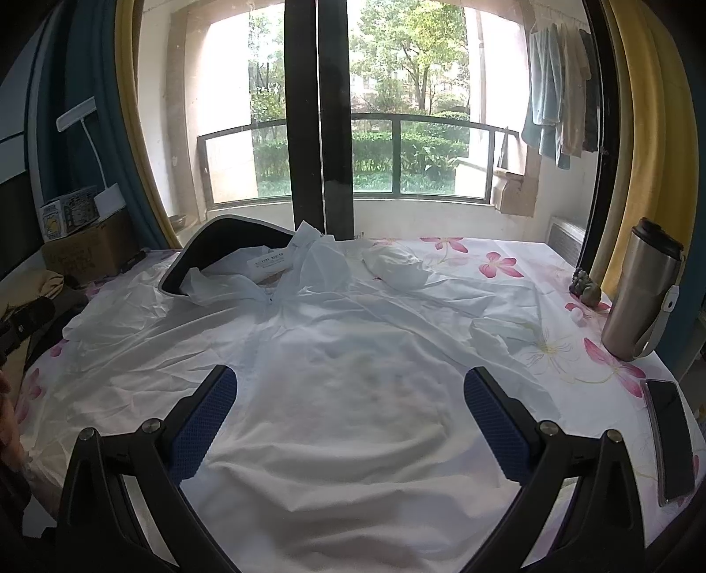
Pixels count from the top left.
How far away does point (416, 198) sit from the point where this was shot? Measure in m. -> Somewhere near 1.834 m.
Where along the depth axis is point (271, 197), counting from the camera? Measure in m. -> Looks like 1.917 m.
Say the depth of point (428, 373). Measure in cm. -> 24.4 cm or so.
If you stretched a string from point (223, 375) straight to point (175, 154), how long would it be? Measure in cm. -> Straight line: 216.6 cm.
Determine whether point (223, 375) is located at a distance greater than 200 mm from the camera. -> No.
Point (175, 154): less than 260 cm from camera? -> Yes.
